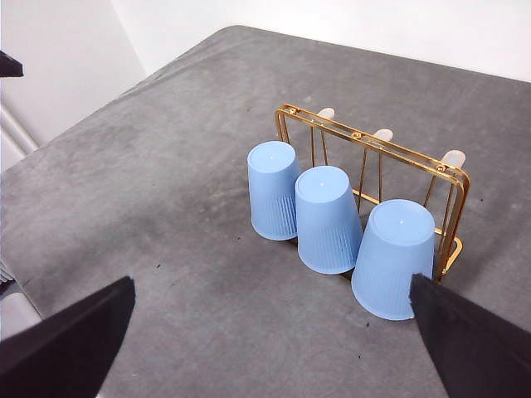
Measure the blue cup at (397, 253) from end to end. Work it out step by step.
Actual span ≈ 12.5 cm
Edges: (381, 317), (412, 201)
Span in the image = √((412 - 381)² + (317 - 201)²) = 120 px
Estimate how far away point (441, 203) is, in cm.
51.8
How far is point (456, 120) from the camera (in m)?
0.617
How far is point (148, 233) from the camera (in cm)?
59.1
